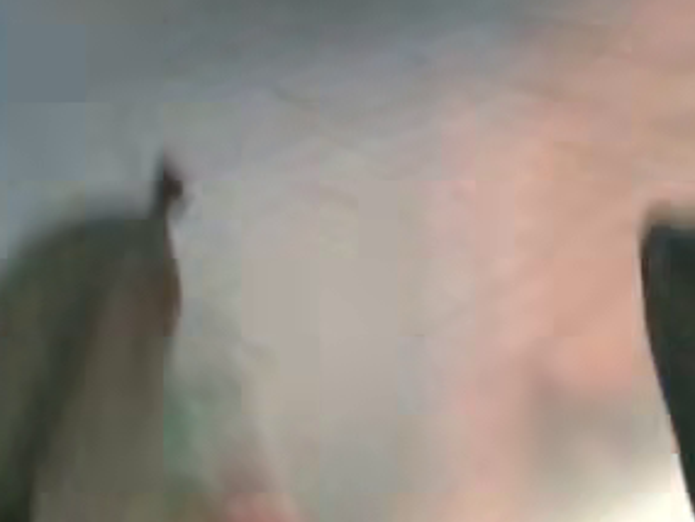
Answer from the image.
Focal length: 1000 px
please estimate depth for the spot at (74, 354)
Answer in a sentence.
Answer:
In this image, the depth of the spot at (74, 354) is roughly 7.0 cm.
What's the as-the-crow-flies distance from the spot at (40, 428) to the spot at (74, 354)? Answer in a sentence.
Answer:
Taking depth into account, the spot at (40, 428) and the spot at (74, 354) are 0.7 cm apart.
What's the camera's distance to the spot at (15, 389)? Answer in a sentence.
Answer:
Relative to the camera, the spot at (15, 389) sits at a depth of 6.6 cm.
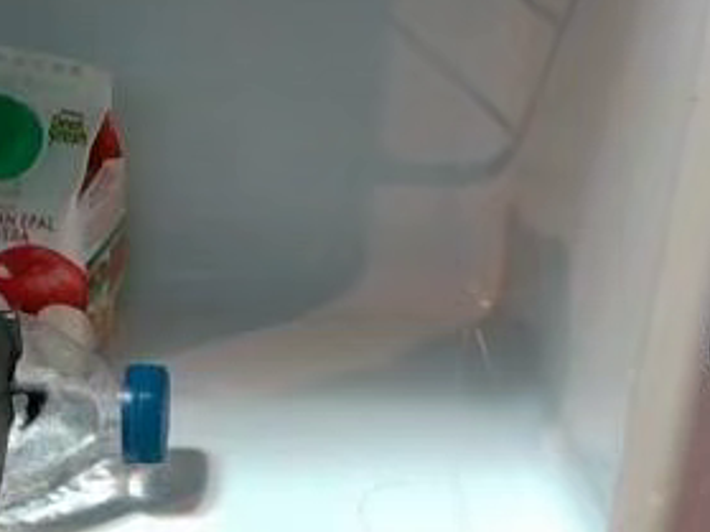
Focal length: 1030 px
please estimate depth for the spot at (405, 436)
Answer in a sentence.
Answer:
In this image, the depth of the spot at (405, 436) is roughly 33.4 cm.
What's the as-the-crow-flies distance from the spot at (405, 436) to the spot at (525, 100)? Answer in a sentence.
Answer:
Taking depth into account, the spot at (405, 436) and the spot at (525, 100) are 14.3 cm apart.
What's the camera's distance to the spot at (431, 212)? Answer in a sentence.
Answer:
Relative to the camera, the spot at (431, 212) sits at a depth of 41.9 cm.
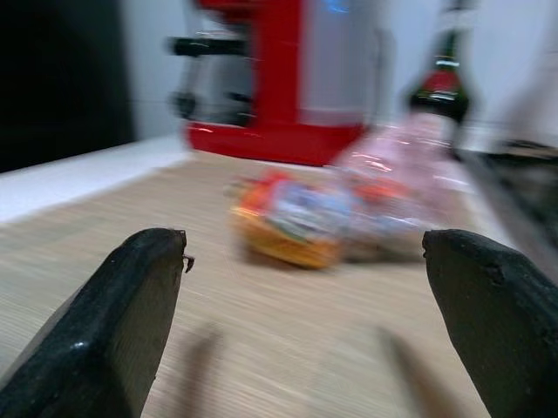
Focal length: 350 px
please estimate depth for the spot at (107, 320)
Answer in a sentence.
Answer:
In this image, the depth of the spot at (107, 320) is roughly 5.8 cm.
What's the as-the-crow-flies distance from the spot at (363, 203) to the spot at (234, 244)? Answer in a sentence.
Answer:
Taking depth into account, the spot at (363, 203) and the spot at (234, 244) are 7.4 cm apart.
What's the camera's distance to the spot at (363, 353)? Answer in a sentence.
Answer:
Relative to the camera, the spot at (363, 353) sits at a depth of 12.2 cm.
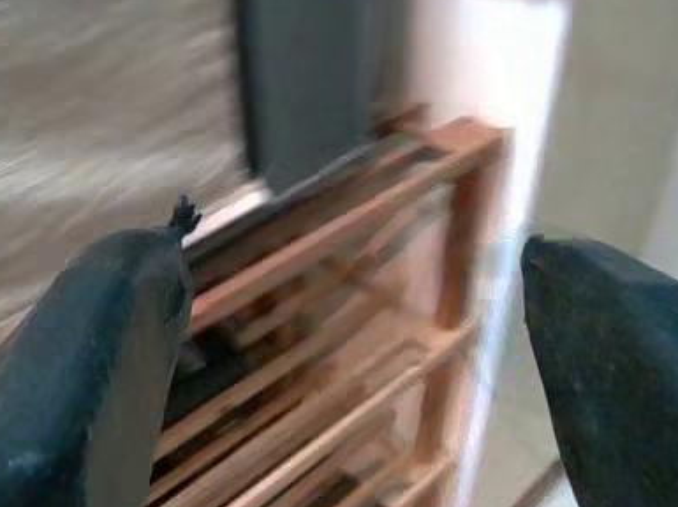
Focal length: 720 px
please estimate depth for the spot at (324, 243)
Answer in a sentence.
Answer:
In this image, the depth of the spot at (324, 243) is roughly 40.0 cm.
What's the as-the-crow-flies distance from the spot at (434, 345) to the spot at (347, 416)? Answer in a sentence.
Answer:
Taking depth into account, the spot at (434, 345) and the spot at (347, 416) are 10.8 cm apart.
What's the camera's distance to the spot at (374, 146)? Answer in a sentence.
Answer:
Relative to the camera, the spot at (374, 146) sits at a depth of 47.1 cm.
